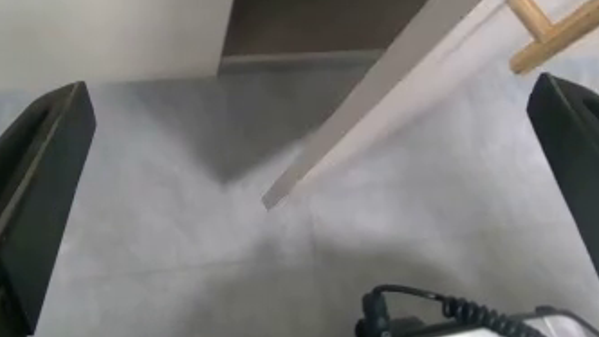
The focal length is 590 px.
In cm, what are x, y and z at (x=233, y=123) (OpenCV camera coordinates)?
(-9.1, -6.3, 80.4)

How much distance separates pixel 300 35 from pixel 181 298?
1.155 ft

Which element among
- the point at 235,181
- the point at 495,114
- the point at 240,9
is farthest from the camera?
the point at 495,114

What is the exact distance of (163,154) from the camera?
767 millimetres

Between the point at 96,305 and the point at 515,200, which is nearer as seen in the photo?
the point at 96,305

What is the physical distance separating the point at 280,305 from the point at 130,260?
19.5 centimetres

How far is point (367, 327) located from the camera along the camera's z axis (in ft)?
1.972

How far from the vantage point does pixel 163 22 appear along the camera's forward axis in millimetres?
550

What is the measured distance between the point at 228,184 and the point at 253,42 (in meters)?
0.201

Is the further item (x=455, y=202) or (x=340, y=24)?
(x=455, y=202)

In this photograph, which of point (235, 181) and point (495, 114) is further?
point (495, 114)

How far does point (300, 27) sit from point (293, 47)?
0.027 meters

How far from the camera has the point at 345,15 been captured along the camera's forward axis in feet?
2.341

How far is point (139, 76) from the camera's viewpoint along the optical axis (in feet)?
2.185

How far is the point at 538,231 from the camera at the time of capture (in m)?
0.862

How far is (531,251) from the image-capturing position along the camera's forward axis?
0.849 metres

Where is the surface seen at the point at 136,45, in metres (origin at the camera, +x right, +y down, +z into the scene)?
(-0.167, -0.126, 0.587)

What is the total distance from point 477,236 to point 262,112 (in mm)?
343

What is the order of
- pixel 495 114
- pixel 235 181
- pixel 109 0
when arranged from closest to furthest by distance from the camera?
pixel 109 0, pixel 235 181, pixel 495 114

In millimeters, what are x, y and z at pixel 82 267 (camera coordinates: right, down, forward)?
(-263, 119, 710)

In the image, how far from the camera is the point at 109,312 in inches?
27.86

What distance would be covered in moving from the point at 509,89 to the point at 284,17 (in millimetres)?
417

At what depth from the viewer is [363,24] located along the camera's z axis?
0.716m
